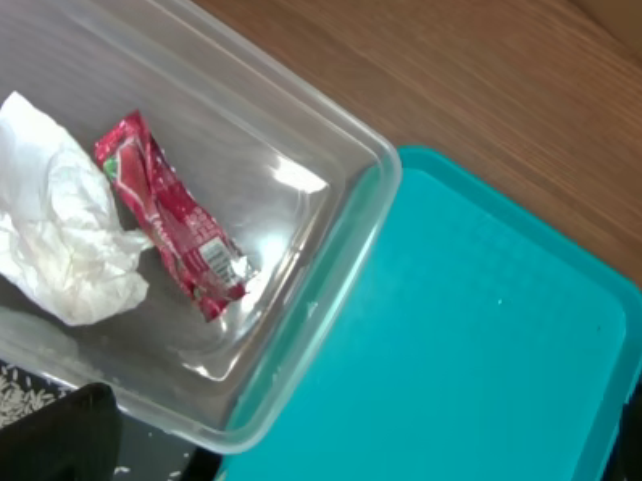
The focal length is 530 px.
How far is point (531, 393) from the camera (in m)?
0.43
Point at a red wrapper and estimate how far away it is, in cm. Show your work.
Location: (204, 260)
Edge pixels: (110, 133), (232, 299)
Apparent span = √((232 − 110)² + (299 − 133)²) = 206 px
Physical span ≈ 12.8 cm
Depth = focal length × physical span / apparent span = 530 × 12.8 / 206 = 32.9 cm
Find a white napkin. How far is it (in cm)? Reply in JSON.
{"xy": [25, 217], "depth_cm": 28.6}
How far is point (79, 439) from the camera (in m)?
0.08
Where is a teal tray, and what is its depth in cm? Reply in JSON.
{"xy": [452, 414], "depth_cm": 40.8}
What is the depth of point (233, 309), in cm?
35.7
